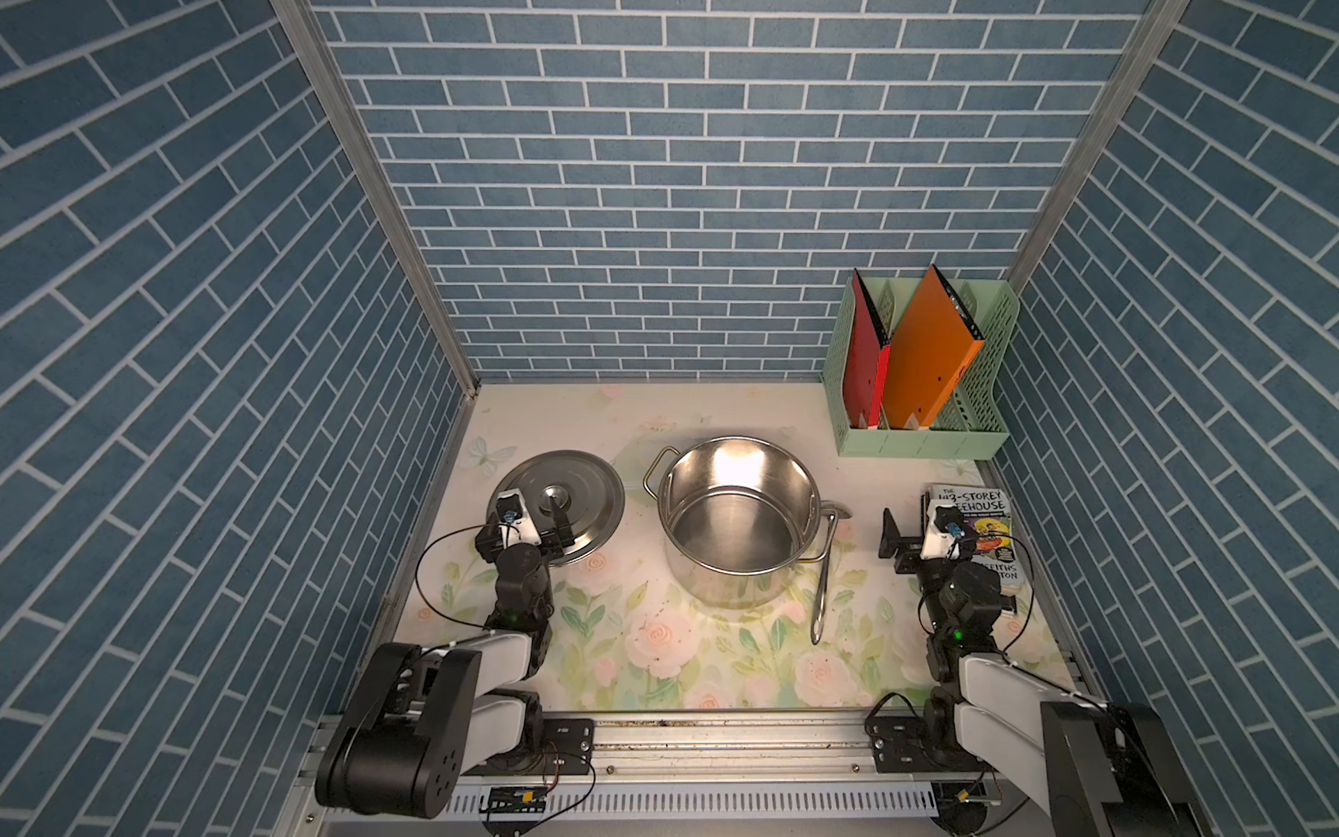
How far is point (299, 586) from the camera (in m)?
0.725
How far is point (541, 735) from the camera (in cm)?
69.3
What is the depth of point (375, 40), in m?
0.742
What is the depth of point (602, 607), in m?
0.887
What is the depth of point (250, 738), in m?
0.646
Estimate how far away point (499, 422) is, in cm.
115.9
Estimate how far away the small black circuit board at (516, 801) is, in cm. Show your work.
Edges: (488, 801), (545, 801)
Actual size ≈ 8.0 cm
Size in pixels = 545 - 488 = 57 px
Focal length ≈ 510 px
Distance from the camera = focal length × actual size / size in pixels = 510 × 8.0 / 57 = 71.6 cm
